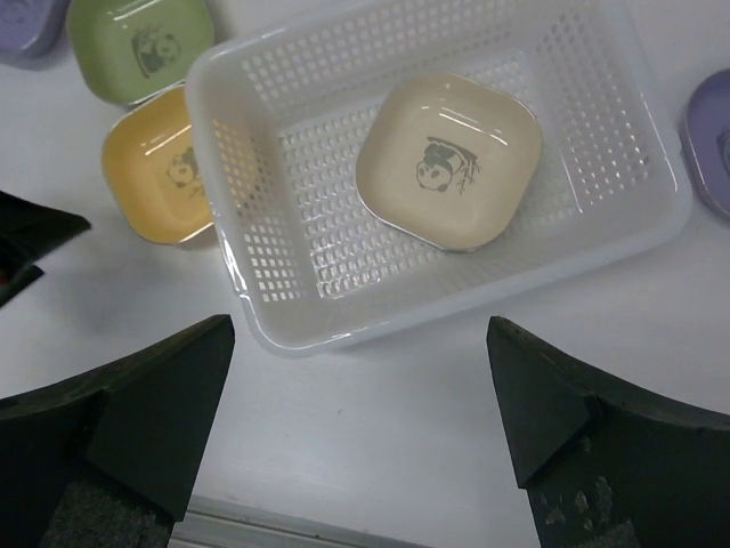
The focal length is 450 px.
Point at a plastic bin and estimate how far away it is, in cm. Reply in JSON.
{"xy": [286, 331], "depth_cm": 35.3}
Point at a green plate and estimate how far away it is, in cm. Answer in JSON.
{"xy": [139, 46], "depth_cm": 48.1}
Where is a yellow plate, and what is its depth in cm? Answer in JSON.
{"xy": [160, 164], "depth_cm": 46.8}
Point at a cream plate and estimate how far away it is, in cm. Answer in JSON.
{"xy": [447, 160], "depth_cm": 40.4}
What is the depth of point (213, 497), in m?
0.44
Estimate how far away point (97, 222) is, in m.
0.47
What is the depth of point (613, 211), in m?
0.37
